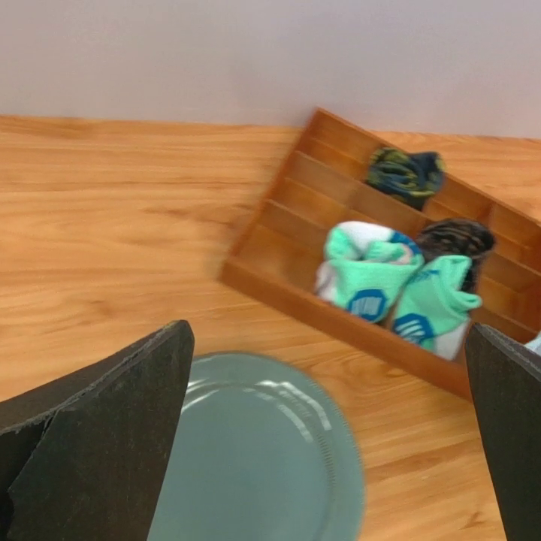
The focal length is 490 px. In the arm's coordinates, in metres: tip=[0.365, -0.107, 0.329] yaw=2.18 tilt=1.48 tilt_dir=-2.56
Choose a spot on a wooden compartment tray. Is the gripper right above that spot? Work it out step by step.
Wooden compartment tray: pixel (295, 243)
Spot straight below the gripper: (223, 502)
Gap right in the picture ≈ 0.045 m
Gap up in the picture ≈ 0.269 m
Picture right, in the arm's axes = (cos(yaw), sin(yaw)) = (cos(2.18), sin(2.18)) = (-0.572, 0.820)
Picture up, in the arm's axes = (-sin(yaw), cos(yaw)) = (-0.820, -0.572)
Move = gap right × picture right + gap up × picture up = 0.045 × (-0.572, 0.820) + 0.269 × (-0.820, -0.572) = (-0.246, -0.117) m
New position = tip + move = (0.365, -0.107) + (-0.246, -0.117) = (0.119, -0.224) m
Distance to move = √((-0.246)² + (-0.117)²) = 0.272 m
Lined up (within 0.02 m)? 0.272 ≥ 0.02, so no
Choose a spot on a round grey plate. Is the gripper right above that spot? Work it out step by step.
Round grey plate: pixel (261, 451)
Spot straight below the gripper: (223, 502)
Gap right in the picture ≈ 0.028 m
Gap up in the picture ≈ 0.043 m
Picture right, in the arm's axes = (cos(yaw), sin(yaw)) = (cos(2.18), sin(2.18)) = (-0.572, 0.820)
Picture up, in the arm's axes = (-sin(yaw), cos(yaw)) = (-0.820, -0.572)
Move = gap right × picture right + gap up × picture up = 0.028 × (-0.572, 0.820) + 0.043 × (-0.820, -0.572) = (-0.051, -0.002) m
New position = tip + move = (0.365, -0.107) + (-0.051, -0.002) = (0.314, -0.109) m
Distance to move = √((-0.051)² + (-0.002)²) = 0.051 m
Lined up (within 0.02 m)? 0.051 ≥ 0.02, so no
